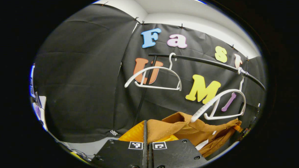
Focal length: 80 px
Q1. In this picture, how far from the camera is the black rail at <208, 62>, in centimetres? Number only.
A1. 21.5

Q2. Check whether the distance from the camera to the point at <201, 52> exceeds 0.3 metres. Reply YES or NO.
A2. YES

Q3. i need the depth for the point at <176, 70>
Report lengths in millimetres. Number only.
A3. 755

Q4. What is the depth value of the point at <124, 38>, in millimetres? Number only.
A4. 760

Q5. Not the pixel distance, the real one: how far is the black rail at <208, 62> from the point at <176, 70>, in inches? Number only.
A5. 21.5

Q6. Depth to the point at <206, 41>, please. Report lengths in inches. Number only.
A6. 24.1

